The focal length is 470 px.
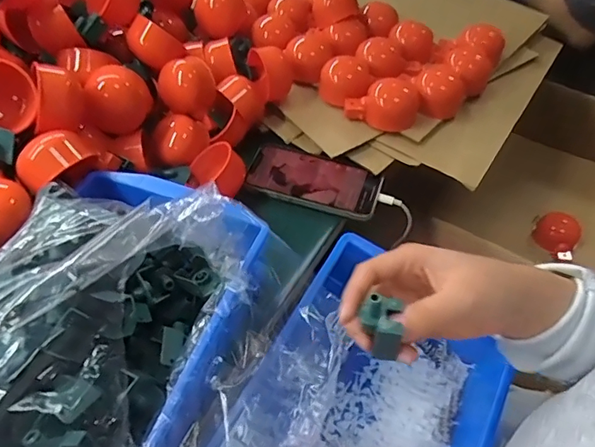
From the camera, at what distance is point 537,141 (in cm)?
82.9

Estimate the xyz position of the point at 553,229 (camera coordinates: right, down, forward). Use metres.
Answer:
(0.380, 0.009, 0.686)

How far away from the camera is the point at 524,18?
29.29 inches

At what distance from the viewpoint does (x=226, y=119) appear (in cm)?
53.9

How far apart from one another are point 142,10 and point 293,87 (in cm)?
19.6

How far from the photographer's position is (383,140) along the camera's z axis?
0.53 meters

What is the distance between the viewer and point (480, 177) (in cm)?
50.7

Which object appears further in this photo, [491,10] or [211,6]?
[491,10]

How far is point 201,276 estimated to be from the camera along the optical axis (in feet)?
1.21

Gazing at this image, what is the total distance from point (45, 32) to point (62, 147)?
160mm

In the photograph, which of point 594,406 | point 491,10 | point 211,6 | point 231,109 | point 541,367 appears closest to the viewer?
point 594,406

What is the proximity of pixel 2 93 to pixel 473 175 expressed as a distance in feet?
1.51

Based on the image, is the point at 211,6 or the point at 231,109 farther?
the point at 211,6

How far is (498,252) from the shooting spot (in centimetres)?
56.6

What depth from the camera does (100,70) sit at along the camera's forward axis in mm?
469

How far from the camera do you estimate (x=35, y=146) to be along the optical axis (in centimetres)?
40.2

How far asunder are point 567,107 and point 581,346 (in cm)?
55.3

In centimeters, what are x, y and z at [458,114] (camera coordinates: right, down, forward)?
(19.5, -13.2, 56.2)

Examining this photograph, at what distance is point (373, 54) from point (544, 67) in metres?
0.25

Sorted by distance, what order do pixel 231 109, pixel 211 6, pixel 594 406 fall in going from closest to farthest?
pixel 594 406
pixel 231 109
pixel 211 6

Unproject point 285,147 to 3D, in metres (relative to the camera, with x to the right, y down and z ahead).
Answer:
(-0.014, -0.089, 0.548)

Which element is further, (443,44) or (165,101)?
(443,44)

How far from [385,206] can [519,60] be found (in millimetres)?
323
